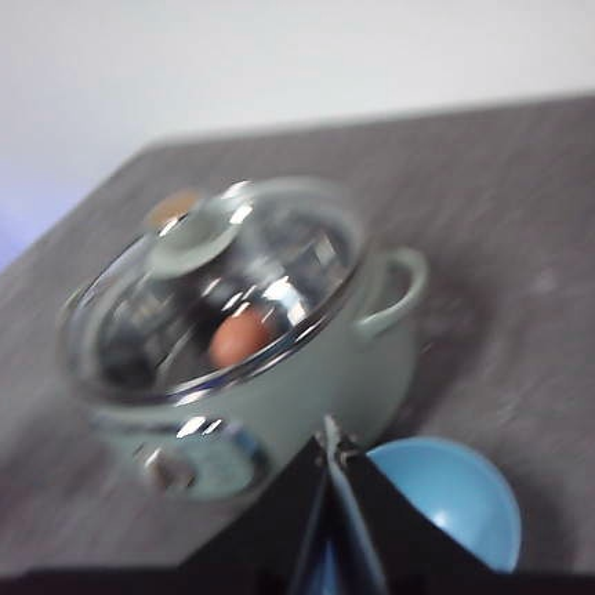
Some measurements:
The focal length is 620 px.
With y pointing up, when moving the mouse from the lid to the steamer, is the vertical offset positive or negative? Answer: negative
If you guide a person facing the camera toward the plate seen at <452, 499> by clock directions, with 12 straight ahead, is it closer to 3 o'clock or 9 o'clock? Answer: 9 o'clock
If you rotated this photo by 180 degrees, would the lid be the lower of the two, compared with the steamer? Answer: yes
